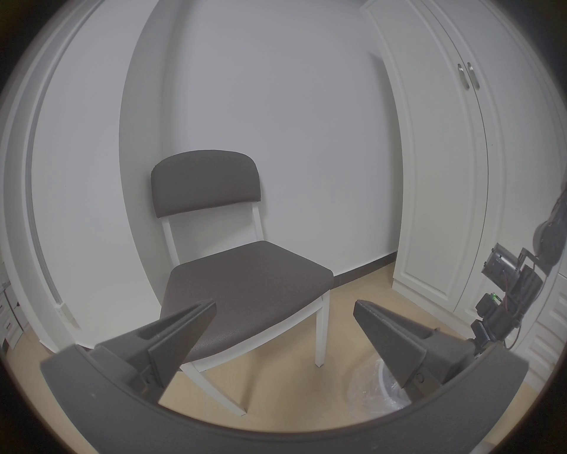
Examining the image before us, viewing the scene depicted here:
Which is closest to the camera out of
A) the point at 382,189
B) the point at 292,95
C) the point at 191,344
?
the point at 191,344

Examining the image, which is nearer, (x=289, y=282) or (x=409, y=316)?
(x=289, y=282)

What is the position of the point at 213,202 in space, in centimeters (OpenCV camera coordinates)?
(-24.4, -8.9, 49.8)

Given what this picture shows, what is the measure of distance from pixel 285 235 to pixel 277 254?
10.20 inches

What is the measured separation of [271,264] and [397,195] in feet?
3.439

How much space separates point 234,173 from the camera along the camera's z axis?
1.708 ft

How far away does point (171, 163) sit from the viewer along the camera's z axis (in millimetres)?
402

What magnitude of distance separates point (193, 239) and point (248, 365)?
572 millimetres

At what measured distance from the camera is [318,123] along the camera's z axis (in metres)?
0.642

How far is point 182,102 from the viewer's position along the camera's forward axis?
44.2 centimetres

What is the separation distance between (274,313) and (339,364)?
0.485 m

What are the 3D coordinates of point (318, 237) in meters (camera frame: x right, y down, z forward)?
(0.179, 0.051, 0.787)

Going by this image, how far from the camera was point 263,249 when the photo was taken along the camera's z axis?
0.518 m

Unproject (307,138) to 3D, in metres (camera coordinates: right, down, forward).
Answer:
(0.111, -0.419, 0.645)

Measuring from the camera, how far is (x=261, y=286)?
32.0cm

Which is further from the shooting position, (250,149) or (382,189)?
(382,189)

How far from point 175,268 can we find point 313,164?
0.709 metres

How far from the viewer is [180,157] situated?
0.418m

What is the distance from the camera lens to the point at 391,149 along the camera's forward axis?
0.818 meters

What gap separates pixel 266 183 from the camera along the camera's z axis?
0.641 metres

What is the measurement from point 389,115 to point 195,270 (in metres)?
1.363

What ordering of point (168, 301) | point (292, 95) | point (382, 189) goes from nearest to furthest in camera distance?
point (168, 301) → point (292, 95) → point (382, 189)
